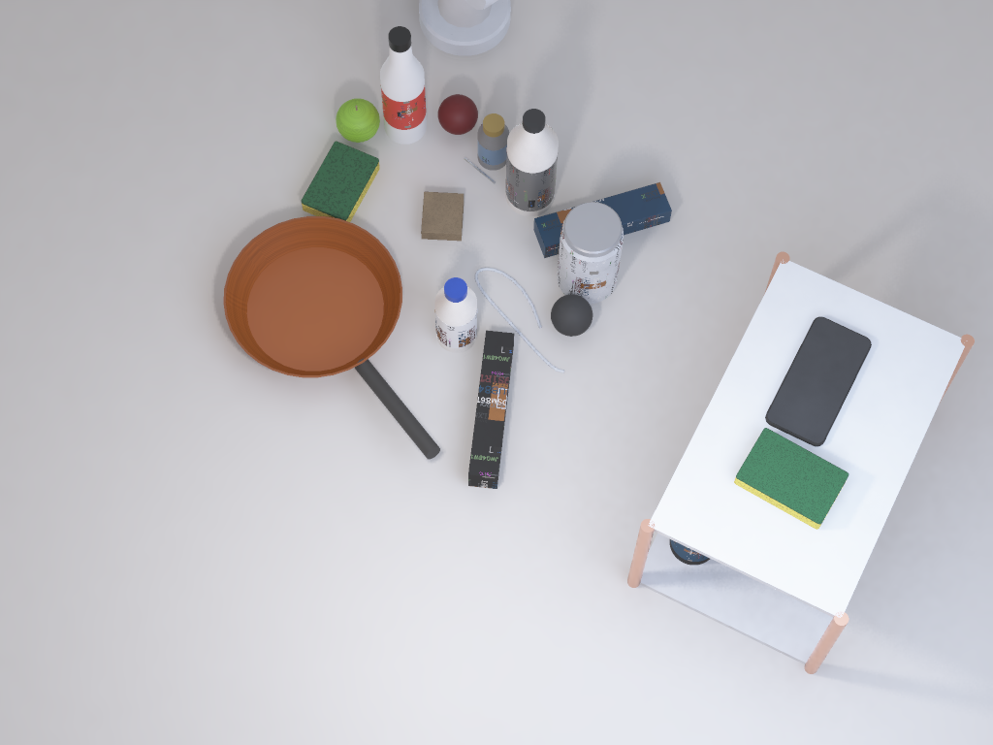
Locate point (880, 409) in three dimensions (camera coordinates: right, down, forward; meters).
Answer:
(0.466, 0.045, 2.358)

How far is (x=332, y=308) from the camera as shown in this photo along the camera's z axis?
2.65 m

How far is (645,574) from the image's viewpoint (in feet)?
8.19

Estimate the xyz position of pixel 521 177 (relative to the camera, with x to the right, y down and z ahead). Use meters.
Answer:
(0.033, -0.262, 2.612)

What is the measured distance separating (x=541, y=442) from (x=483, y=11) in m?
0.64

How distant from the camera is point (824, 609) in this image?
7.412ft

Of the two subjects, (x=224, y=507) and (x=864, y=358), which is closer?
(x=864, y=358)

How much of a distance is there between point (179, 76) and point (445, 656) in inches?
36.85

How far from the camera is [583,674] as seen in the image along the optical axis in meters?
2.45

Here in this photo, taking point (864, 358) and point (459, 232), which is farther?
point (459, 232)

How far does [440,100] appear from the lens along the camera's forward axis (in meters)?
2.78

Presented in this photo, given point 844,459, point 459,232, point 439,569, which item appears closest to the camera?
point 844,459

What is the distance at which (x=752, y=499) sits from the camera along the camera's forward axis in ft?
7.58

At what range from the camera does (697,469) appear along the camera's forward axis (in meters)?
2.33

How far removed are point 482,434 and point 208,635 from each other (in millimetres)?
434

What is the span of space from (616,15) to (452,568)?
0.88m

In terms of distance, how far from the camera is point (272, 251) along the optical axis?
104.94 inches
